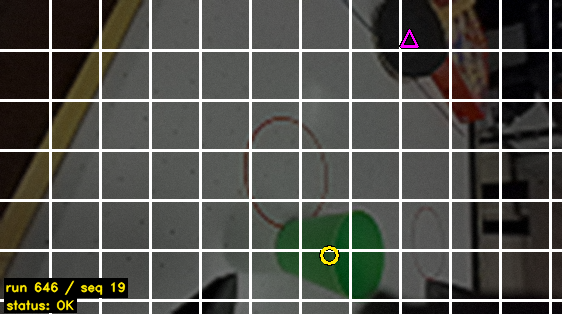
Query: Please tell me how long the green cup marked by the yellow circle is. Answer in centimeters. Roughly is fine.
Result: 10 centimeters.
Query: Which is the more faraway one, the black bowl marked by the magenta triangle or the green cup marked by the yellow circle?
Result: The black bowl.
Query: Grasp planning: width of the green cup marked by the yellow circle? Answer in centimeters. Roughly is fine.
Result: 6 centimeters.
